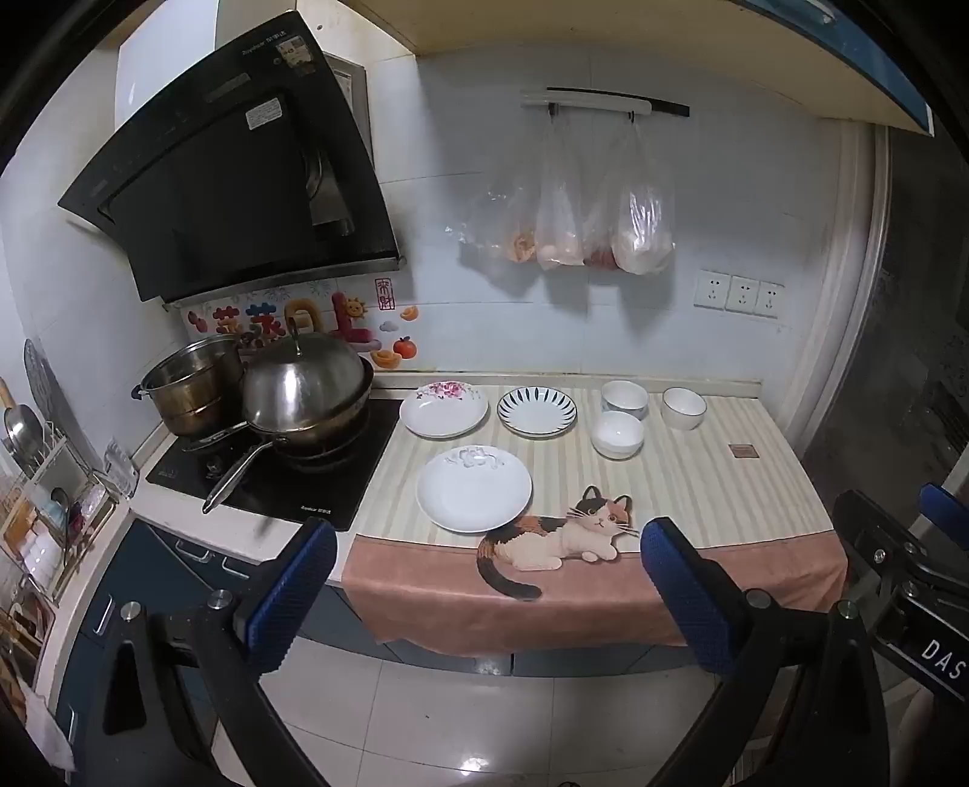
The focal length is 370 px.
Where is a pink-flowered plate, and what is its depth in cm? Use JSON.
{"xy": [444, 409], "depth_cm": 87.3}
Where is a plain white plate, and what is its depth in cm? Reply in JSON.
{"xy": [474, 497], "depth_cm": 66.2}
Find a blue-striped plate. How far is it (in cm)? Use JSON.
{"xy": [536, 412], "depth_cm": 85.2}
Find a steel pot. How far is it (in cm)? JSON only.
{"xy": [194, 388], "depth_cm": 63.9}
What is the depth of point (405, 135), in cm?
57.9
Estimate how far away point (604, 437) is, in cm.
73.8
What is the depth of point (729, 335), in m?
0.787
